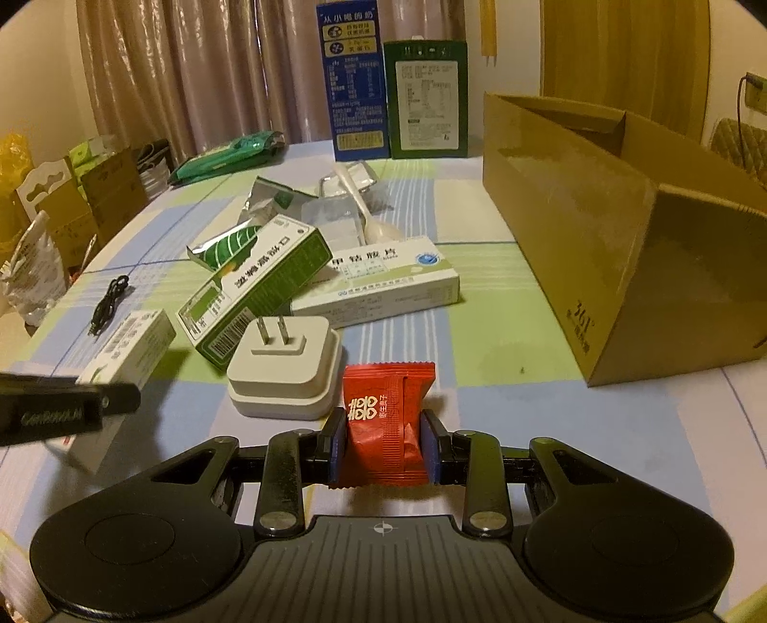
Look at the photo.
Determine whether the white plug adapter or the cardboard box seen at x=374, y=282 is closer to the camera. the white plug adapter
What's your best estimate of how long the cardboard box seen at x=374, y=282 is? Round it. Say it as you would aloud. five inches
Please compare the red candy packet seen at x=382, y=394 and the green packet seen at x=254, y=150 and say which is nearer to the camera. the red candy packet
